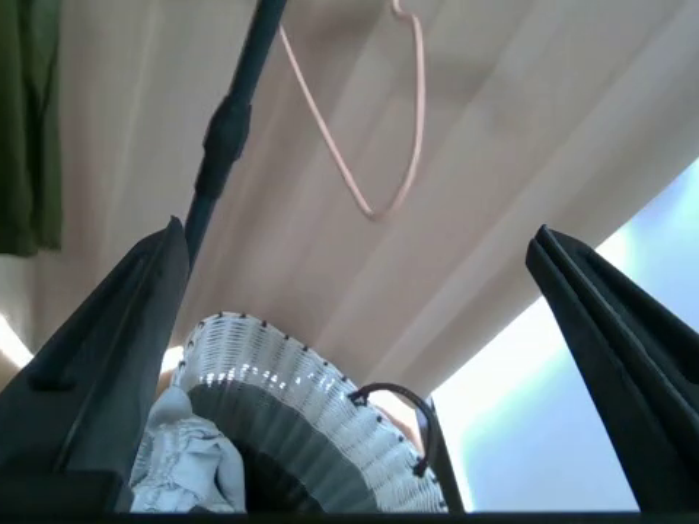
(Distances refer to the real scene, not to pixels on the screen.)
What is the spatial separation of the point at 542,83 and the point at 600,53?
0.09m

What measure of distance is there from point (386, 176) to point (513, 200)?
267 mm

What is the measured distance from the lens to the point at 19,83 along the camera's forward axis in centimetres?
57.9

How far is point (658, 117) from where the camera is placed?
31.34 inches

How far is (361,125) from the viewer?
75.7 centimetres

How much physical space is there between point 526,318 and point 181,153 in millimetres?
772

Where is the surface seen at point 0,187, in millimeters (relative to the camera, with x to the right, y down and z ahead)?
(-511, -110, 659)

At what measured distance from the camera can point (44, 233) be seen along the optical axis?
734mm

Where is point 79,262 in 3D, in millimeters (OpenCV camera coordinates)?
(-509, 2, 857)

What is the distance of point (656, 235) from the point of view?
83.7cm

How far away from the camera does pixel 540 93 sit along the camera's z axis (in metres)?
0.78

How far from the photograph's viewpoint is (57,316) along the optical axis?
3.093ft

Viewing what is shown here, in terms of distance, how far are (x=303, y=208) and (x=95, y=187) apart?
349mm

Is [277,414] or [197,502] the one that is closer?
[197,502]

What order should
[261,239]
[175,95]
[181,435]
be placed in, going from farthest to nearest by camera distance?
[261,239] → [175,95] → [181,435]

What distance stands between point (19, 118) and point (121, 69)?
0.15 m

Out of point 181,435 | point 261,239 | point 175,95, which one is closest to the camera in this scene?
point 181,435

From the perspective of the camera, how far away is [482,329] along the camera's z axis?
1132 millimetres

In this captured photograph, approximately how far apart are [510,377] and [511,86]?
0.61 m

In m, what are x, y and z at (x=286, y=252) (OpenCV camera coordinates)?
(-0.127, -0.018, 0.934)

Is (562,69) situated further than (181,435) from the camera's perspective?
Yes

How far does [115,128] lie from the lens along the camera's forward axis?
0.67 m
